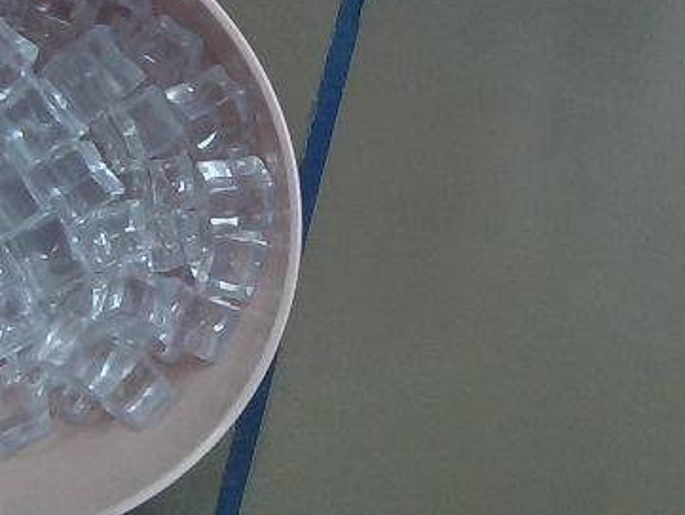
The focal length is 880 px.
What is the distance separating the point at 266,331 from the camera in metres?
0.286

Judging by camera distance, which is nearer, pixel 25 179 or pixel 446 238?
pixel 25 179

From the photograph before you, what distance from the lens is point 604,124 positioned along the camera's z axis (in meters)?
0.364

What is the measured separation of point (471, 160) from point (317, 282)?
0.082 meters

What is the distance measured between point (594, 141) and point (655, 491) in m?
0.152

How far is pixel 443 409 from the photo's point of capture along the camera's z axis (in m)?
0.379

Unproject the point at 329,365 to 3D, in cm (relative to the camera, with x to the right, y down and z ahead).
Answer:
(-0.6, 4.5, 37.5)

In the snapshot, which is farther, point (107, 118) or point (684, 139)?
point (684, 139)

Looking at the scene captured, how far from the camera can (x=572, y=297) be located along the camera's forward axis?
14.73 inches

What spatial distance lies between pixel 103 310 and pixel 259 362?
0.069m

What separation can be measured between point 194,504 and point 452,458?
111mm

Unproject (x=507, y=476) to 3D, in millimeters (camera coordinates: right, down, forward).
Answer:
(70, 93, 384)

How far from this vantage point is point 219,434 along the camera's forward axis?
0.281 meters

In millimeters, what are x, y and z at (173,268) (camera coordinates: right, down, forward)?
(-61, 4, 318)

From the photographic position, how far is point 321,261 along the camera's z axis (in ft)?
1.210

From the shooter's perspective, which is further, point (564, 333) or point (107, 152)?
point (564, 333)

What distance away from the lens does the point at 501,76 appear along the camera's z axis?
0.360 m

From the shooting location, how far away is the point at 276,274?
0.949 feet

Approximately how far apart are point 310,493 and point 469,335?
9.5 cm

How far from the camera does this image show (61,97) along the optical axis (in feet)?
0.993

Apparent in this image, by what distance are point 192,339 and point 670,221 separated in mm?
204
